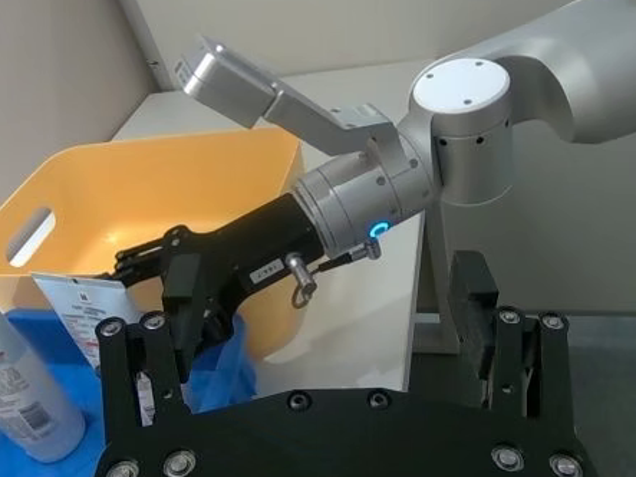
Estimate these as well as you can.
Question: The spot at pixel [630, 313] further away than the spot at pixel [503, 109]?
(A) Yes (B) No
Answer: (A) Yes

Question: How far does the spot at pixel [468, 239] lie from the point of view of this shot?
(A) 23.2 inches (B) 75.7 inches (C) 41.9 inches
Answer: (C) 41.9 inches

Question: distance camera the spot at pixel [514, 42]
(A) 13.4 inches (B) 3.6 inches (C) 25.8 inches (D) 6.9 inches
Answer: (A) 13.4 inches

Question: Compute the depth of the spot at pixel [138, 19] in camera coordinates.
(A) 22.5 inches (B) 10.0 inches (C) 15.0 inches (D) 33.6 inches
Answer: (D) 33.6 inches

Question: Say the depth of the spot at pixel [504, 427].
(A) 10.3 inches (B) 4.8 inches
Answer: (B) 4.8 inches

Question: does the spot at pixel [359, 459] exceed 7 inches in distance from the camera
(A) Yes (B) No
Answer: (B) No

